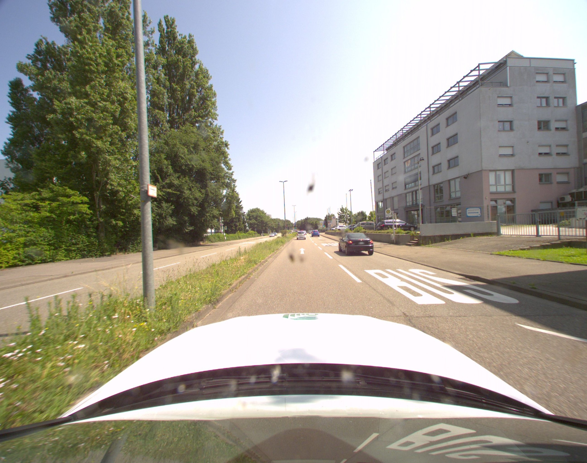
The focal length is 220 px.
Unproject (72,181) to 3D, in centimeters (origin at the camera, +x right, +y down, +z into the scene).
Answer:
(-1720, -368, 1677)

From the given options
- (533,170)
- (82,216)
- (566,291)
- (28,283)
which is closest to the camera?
(566,291)

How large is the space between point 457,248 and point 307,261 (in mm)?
9183

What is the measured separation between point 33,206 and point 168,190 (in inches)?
340

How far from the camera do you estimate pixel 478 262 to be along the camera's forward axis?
8526 mm

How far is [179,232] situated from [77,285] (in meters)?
22.4

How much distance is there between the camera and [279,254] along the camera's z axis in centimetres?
1465

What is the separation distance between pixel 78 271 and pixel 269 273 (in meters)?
10.5

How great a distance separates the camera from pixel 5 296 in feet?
21.8

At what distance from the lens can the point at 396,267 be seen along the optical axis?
8870 millimetres

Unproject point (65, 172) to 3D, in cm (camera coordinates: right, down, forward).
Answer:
(-1674, -411, 1581)

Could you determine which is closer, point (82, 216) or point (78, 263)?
point (78, 263)

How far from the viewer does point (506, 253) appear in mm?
9755

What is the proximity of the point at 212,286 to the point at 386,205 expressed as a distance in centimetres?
4887

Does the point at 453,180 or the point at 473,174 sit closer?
the point at 473,174

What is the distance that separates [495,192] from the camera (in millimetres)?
25615

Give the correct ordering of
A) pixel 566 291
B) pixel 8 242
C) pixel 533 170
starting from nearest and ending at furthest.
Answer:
pixel 566 291, pixel 8 242, pixel 533 170

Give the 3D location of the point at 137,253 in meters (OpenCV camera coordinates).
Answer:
(-14.66, 2.14, 20.13)

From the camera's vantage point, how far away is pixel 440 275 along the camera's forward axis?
7.19 metres

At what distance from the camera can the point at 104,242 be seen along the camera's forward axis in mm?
17715

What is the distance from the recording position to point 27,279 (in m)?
9.03

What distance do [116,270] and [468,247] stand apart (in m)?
19.4

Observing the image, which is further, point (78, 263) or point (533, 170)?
point (533, 170)
